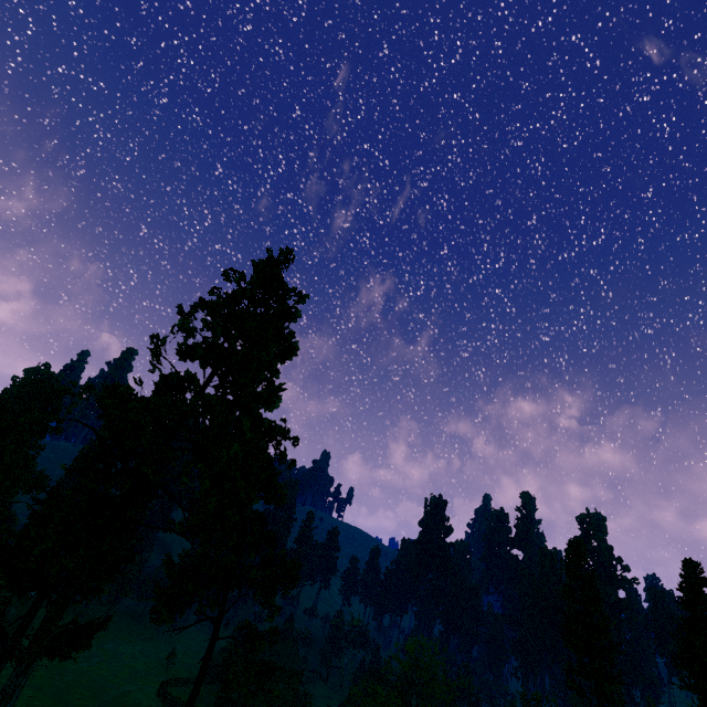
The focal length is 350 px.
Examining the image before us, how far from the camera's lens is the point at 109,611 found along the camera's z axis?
249 feet

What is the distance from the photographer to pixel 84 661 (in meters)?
60.3

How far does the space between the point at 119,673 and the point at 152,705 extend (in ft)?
55.5

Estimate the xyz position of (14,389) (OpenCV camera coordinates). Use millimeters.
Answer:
(-53757, 5700, 56125)

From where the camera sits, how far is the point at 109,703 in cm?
4709

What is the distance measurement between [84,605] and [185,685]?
3401cm

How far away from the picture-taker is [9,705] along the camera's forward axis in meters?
17.0

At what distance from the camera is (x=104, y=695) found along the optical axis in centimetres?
5006

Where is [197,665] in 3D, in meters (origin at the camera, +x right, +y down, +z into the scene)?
(-31.95, 63.78, 72.25)

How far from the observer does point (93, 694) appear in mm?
49906

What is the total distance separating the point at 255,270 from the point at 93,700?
6273cm

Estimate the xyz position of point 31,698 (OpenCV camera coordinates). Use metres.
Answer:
(-40.42, 43.33, 44.38)

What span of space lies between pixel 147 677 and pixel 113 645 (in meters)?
15.1

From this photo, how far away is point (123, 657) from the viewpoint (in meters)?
65.8

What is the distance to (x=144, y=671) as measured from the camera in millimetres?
63062

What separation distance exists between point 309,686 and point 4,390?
3560 inches

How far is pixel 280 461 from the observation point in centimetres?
3244
